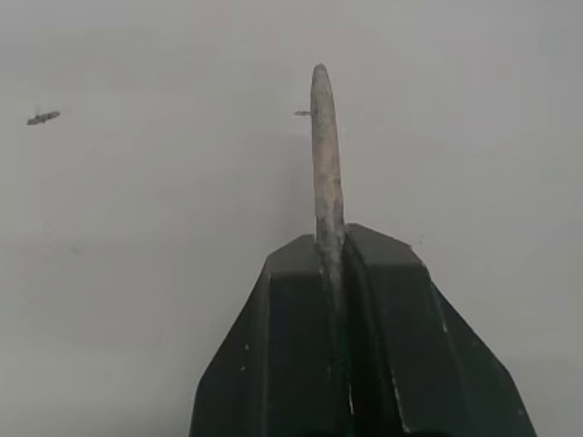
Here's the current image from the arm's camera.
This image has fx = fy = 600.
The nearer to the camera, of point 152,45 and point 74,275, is point 74,275.
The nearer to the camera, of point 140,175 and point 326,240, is point 326,240.
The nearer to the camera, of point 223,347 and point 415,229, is point 223,347.
